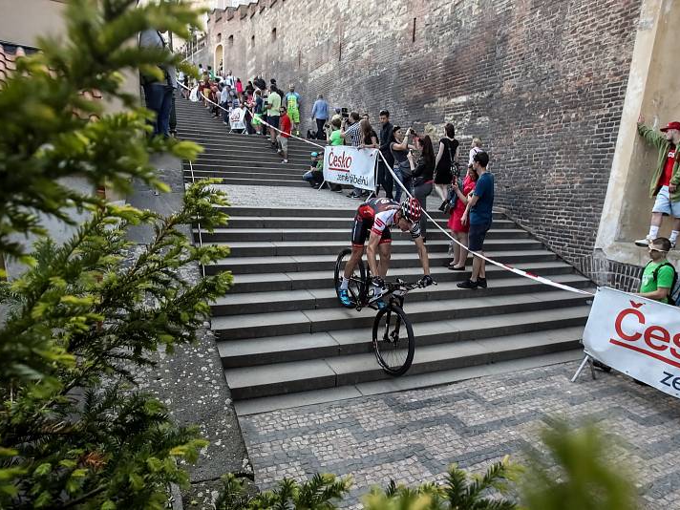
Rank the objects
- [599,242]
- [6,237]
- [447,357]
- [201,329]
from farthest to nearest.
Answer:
1. [599,242]
2. [447,357]
3. [201,329]
4. [6,237]

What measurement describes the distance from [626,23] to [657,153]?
2.32 meters

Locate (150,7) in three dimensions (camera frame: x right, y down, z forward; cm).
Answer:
(-29, -37, 67)

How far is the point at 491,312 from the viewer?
6.91m

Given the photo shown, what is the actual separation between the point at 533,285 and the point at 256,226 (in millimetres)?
4923

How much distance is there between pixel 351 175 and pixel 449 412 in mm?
6879

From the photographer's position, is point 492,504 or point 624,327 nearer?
point 492,504

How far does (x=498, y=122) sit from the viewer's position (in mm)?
10550

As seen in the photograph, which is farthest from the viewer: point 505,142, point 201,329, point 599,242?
point 505,142

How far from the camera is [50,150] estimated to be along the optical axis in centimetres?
66

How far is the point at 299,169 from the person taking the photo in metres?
13.2

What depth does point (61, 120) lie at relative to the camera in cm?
65

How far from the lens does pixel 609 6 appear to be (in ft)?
26.5

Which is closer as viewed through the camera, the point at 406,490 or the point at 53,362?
the point at 406,490

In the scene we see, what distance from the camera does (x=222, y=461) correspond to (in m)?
3.19

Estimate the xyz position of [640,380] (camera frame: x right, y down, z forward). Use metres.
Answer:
(3.34, 1.40, 5.04)

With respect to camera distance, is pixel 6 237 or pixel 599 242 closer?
pixel 6 237

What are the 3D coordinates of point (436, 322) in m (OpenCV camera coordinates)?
(1.38, 0.96, 6.44)

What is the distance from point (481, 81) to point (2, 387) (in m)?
11.7

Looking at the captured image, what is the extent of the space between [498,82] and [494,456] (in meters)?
9.13

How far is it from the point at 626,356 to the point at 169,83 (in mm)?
8162

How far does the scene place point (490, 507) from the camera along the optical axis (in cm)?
118

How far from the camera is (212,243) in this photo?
670 cm
